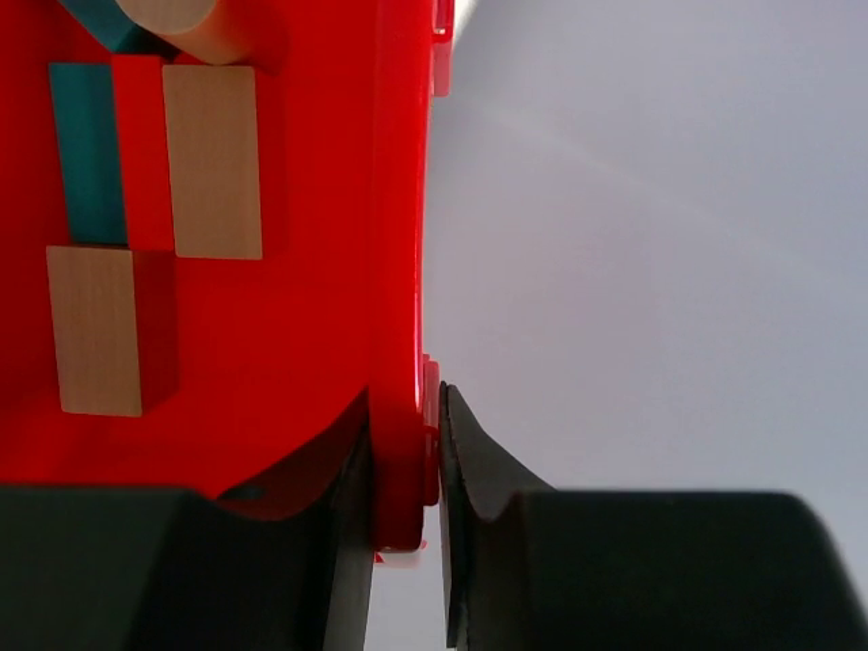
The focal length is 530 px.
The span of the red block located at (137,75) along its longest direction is 50 mm.
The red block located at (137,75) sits 138 mm from the camera.
